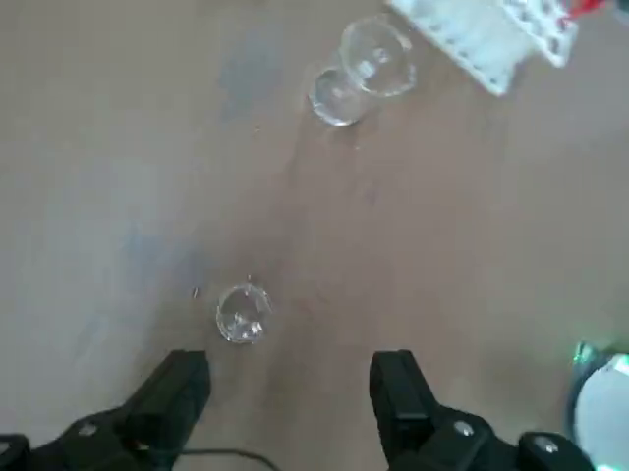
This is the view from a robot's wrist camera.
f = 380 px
Q1. Which is nearer to the camera, would you say: the spot at pixel (355, 301) or the spot at pixel (34, 97)? Tell me briefly.
A1. That would be the spot at pixel (34, 97).

Q2. Quick one: depth of the spot at pixel (264, 205)? Tell me briefly.
A2. Approximately 15.9 inches.

Q3. In three-dimensional space, how far apart are the spot at pixel (365, 270) and the spot at pixel (355, 301)? Tell me briefly.
A3. roughly 1.5 inches

Q4. Estimate the real-world distance between the spot at pixel (301, 407) and the spot at pixel (264, 205). Tell me briefly.
A4. Best guess: 8.6 inches.

Q5. Would the spot at pixel (365, 270) be farther from the viewpoint than the spot at pixel (78, 348)?
A5. Yes

